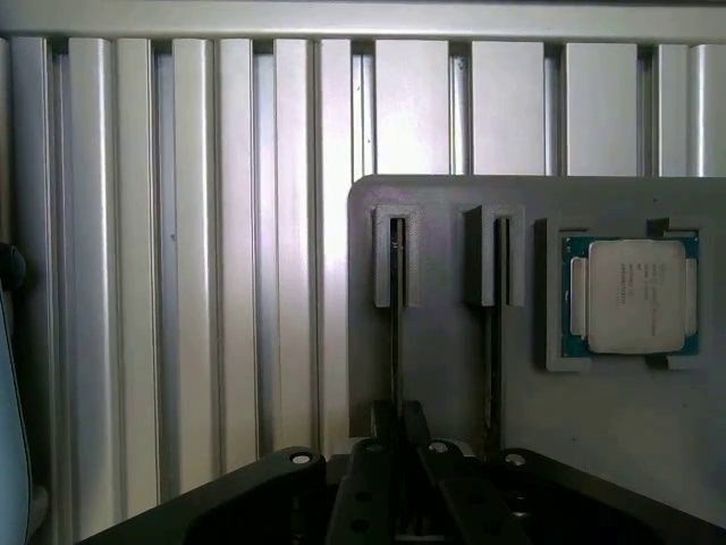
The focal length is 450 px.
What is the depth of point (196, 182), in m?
0.18
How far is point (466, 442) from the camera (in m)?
0.17
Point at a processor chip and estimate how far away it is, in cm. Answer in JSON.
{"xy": [629, 301], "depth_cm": 16.3}
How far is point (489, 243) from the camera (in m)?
0.15
